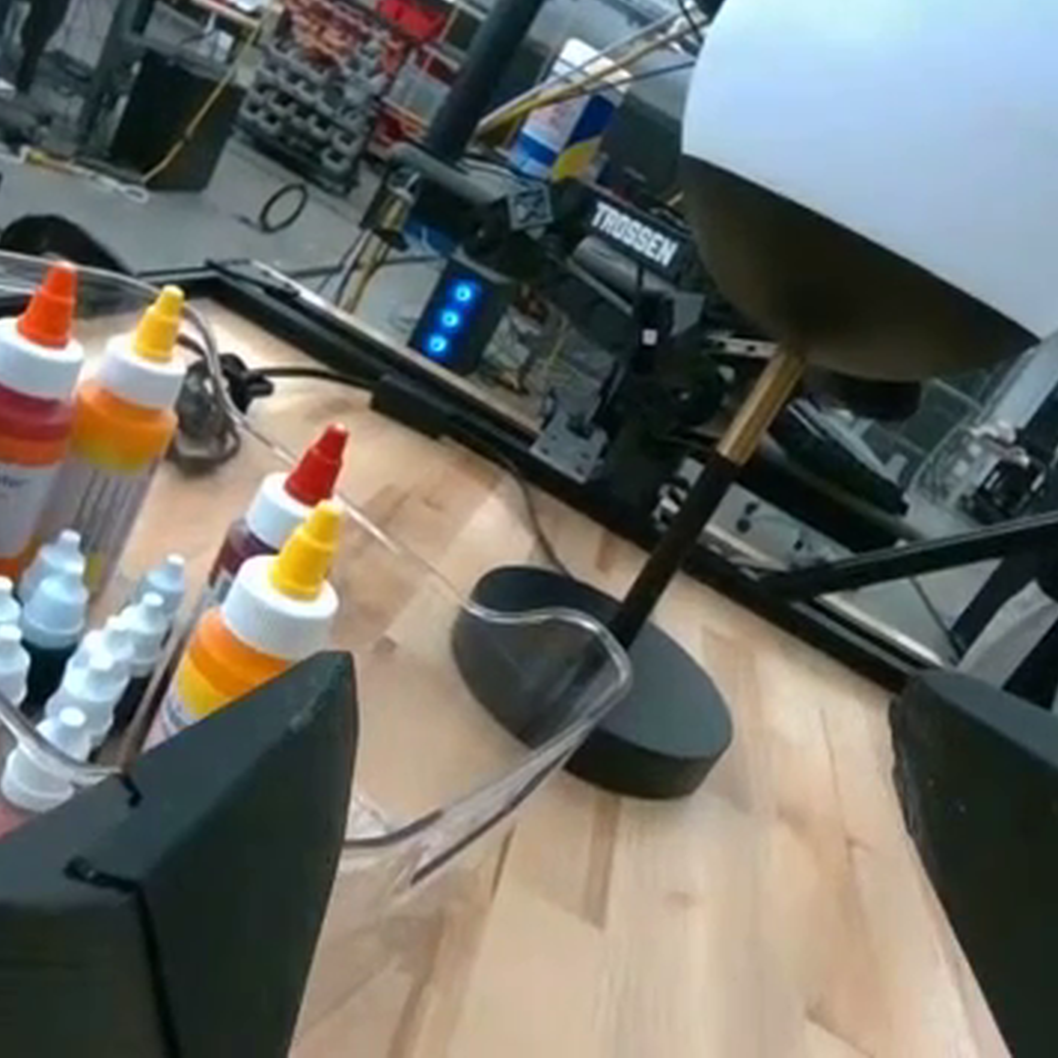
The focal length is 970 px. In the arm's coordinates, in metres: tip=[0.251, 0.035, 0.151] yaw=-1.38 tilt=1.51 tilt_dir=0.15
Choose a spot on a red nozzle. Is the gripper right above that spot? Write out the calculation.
Red nozzle: pixel (319, 474)
Where the gripper would land: below the image
Offset right in the image ~ -0.052 m
Offset up in the image ~ 0.202 m
Image right, in the arm's axes = (cos(yaw), sin(yaw)) = (cos(-1.38), sin(-1.38)) = (0.190, -0.982)
Image up, in the arm's axes = (-sin(yaw), cos(yaw)) = (0.982, 0.190)
Move = offset right * image right + offset up * image up = -0.052 * (0.190, -0.982) + 0.202 * (0.982, 0.190) = (0.188, 0.089) m
New position = tip + move = (0.251, 0.035) + (0.188, 0.089) = (0.439, 0.124) m
Distance to move = sqrt(0.188**2 + 0.089**2) = 0.208 m
Lined up (within 0.02 m)? 0.208 >= 0.02, so no
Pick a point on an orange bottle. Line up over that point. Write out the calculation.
Orange bottle: pixel (129, 393)
Where the gripper would land: below the image
Offset right in the image ~ -0.128 m
Offset up in the image ~ 0.251 m
Image right, in the arm's axes = (cos(yaw), sin(yaw)) = (cos(-1.38), sin(-1.38)) = (0.190, -0.982)
Image up, in the arm's axes = (-sin(yaw), cos(yaw)) = (0.982, 0.190)
Move = offset right * image right + offset up * image up = -0.128 * (0.190, -0.982) + 0.251 * (0.982, 0.190) = (0.222, 0.173) m
New position = tip + move = (0.251, 0.035) + (0.222, 0.173) = (0.473, 0.208) m
Distance to move = sqrt(0.222**2 + 0.173**2) = 0.281 m
Lined up to begin with (within 0.02 m)? 0.281 >= 0.02, so no
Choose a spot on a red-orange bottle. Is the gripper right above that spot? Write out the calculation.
Red-orange bottle: pixel (10, 423)
Where the gripper would land: below the image
Offset right in the image ~ -0.152 m
Offset up in the image ~ 0.218 m
Image right, in the arm's axes = (cos(yaw), sin(yaw)) = (cos(-1.38), sin(-1.38)) = (0.190, -0.982)
Image up, in the arm's axes = (-sin(yaw), cos(yaw)) = (0.982, 0.190)
Move = offset right * image right + offset up * image up = -0.152 * (0.190, -0.982) + 0.218 * (0.982, 0.190) = (0.185, 0.191) m
New position = tip + move = (0.251, 0.035) + (0.185, 0.191) = (0.436, 0.226) m
Distance to move = sqrt(0.185**2 + 0.191**2) = 0.266 m
Lined up (within 0.02 m)? 0.266 >= 0.02, so no
